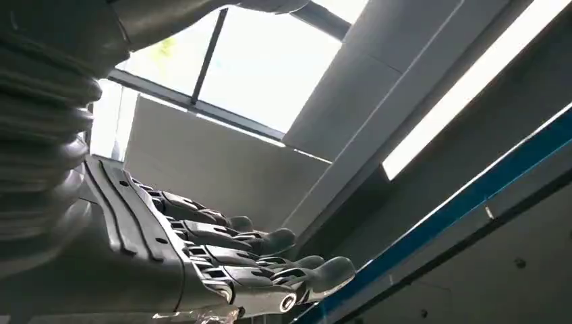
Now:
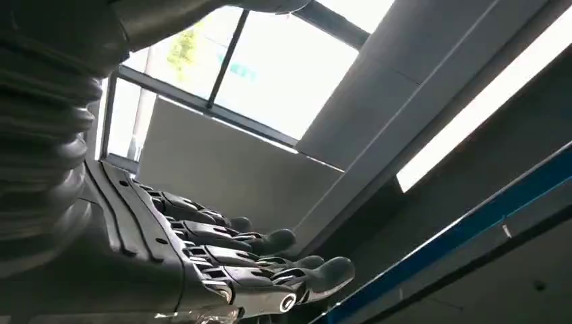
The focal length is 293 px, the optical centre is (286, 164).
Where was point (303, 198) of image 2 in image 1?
[292, 191]
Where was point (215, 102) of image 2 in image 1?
[199, 98]
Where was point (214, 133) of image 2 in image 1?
[199, 129]
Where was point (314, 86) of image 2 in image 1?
[298, 78]
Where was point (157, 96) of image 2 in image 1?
[139, 94]
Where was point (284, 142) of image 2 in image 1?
[270, 136]
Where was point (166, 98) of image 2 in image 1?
[149, 95]
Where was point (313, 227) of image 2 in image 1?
[303, 220]
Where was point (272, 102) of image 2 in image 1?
[257, 96]
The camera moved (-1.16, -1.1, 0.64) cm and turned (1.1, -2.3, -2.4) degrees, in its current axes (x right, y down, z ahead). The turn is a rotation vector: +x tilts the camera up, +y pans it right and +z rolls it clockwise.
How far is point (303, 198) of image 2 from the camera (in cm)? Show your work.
Same point in image 1: (292, 191)
Lens distortion: small
Without the rotation = (292, 191) rotated by (-1.1, 2.3, 2.4) degrees = (303, 197)
Disparity in y = 197 - 198 = -1 px, too small to triangulate
Depth ≈ 368.0 cm
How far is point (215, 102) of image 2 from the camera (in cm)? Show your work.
Same point in image 1: (199, 98)
Lens distortion: small
Without the rotation = (199, 98) rotated by (-1.1, 2.3, 2.4) degrees = (215, 101)
Disparity in y = 101 - 102 = -1 px, too small to triangulate
Depth ≈ 308.3 cm
